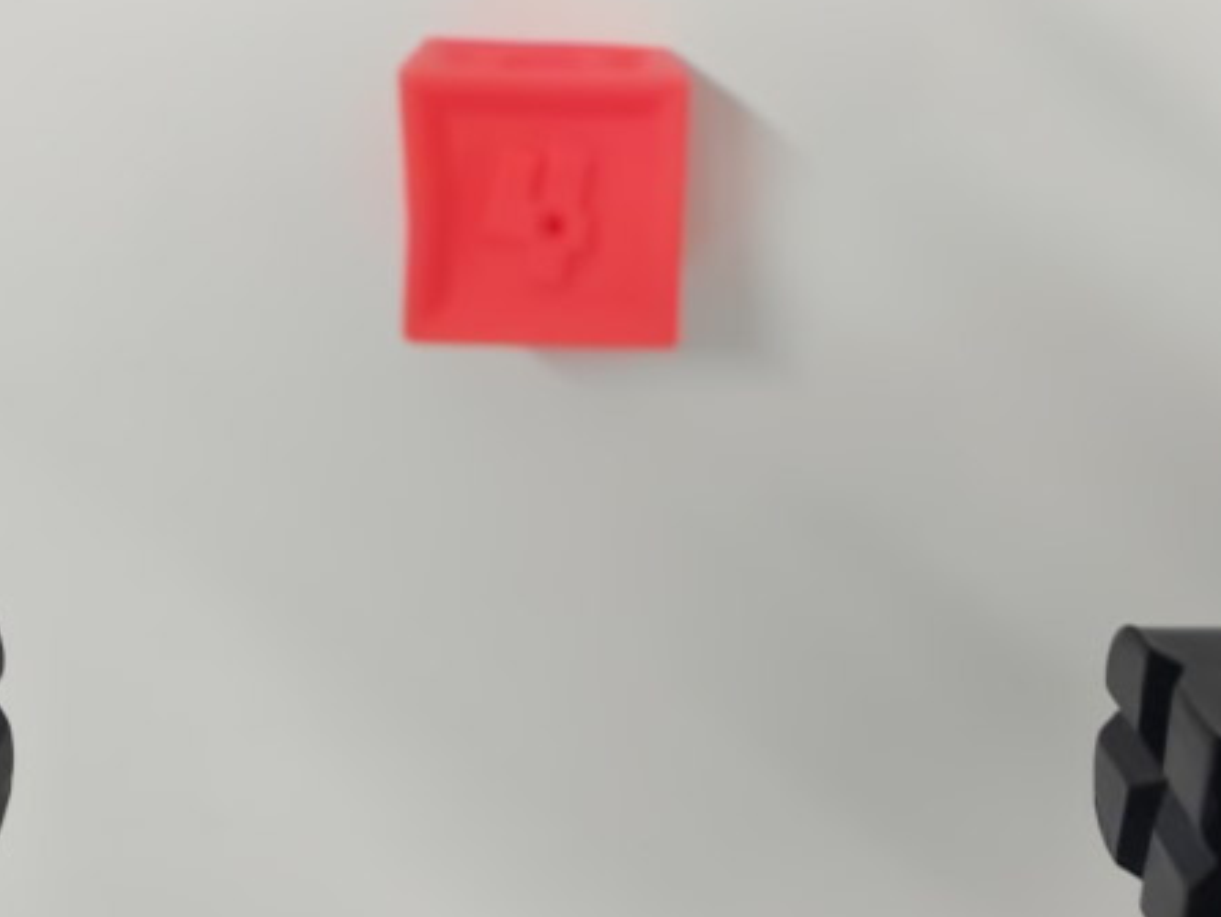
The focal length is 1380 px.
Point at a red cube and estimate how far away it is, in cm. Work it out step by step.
Pixel: (546, 151)
Endpoints: (536, 343), (547, 45)
Size in the image = √((547 − 536)² + (343 − 45)²) = 298 px
Actual size ≈ 6.0 cm
Distance from the camera = focal length × actual size / size in the image = 1380 × 6.0 / 298 = 27.8 cm
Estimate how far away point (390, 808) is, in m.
0.350
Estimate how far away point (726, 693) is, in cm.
34.3
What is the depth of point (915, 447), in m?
0.325
